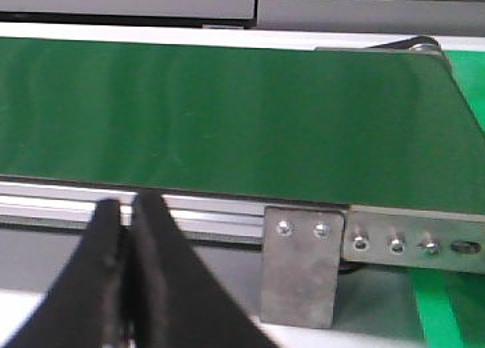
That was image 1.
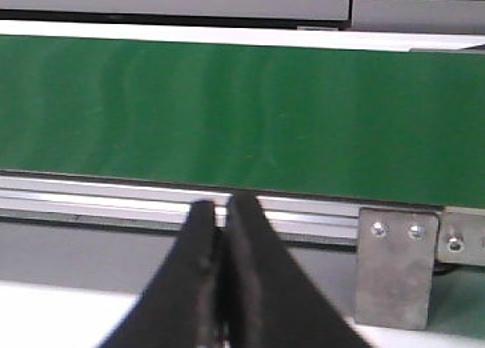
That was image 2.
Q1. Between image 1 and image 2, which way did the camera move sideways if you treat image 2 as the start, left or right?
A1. right

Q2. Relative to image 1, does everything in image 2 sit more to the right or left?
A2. right

